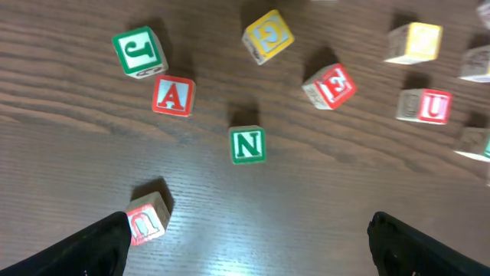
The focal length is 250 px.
Putting the U-like letter at 148,221 into the spot the blue letter at 268,36 currently occupies means moving it which way in the image, left or right? -> Right
After rotating the image a quarter turn to the right, would the U-like letter at 148,221 sit above or below the blue letter at 268,36? -> Above
